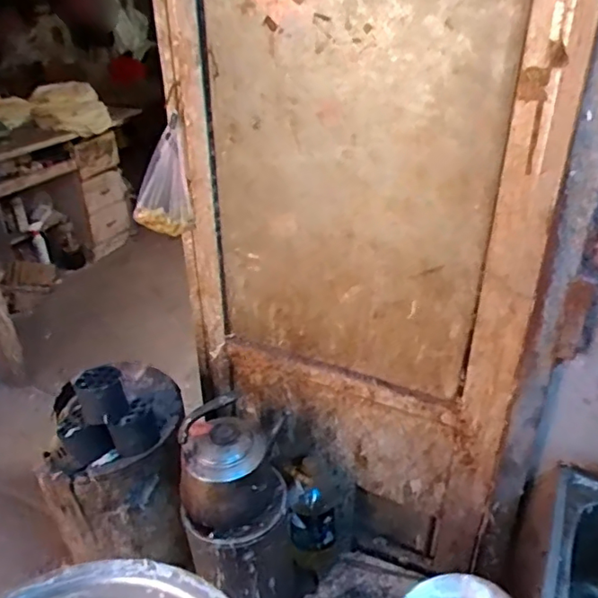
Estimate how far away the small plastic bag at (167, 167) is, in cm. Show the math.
Edges: (177, 114), (145, 228)
Actual size ~ 26.0 cm
Size in pixels = sqrt((177 - 145)**2 + (228 - 114)**2) = 118 px
Focal length ~ 550 px
Distance from the camera = focal length * actual size / size in pixels = 550 * 26.0 / 118 = 121.2 cm
